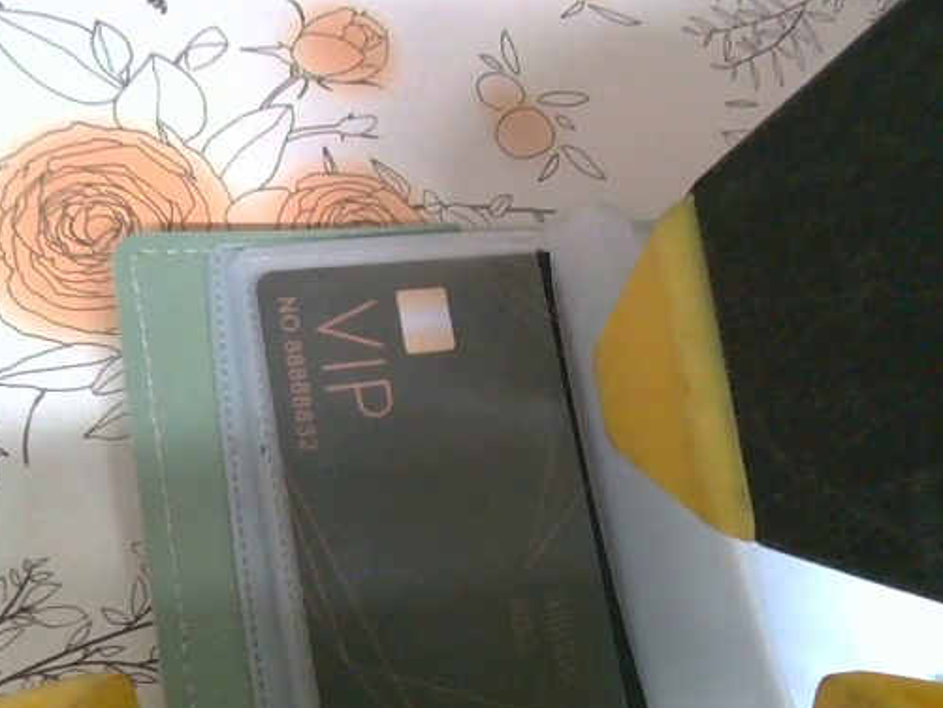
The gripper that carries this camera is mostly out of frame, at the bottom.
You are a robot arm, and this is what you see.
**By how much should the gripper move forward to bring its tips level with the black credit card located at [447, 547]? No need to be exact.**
1 inch from the fingertips.

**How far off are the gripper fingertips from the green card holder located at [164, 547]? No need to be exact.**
About 2 inches from the green card holder located at [164, 547].

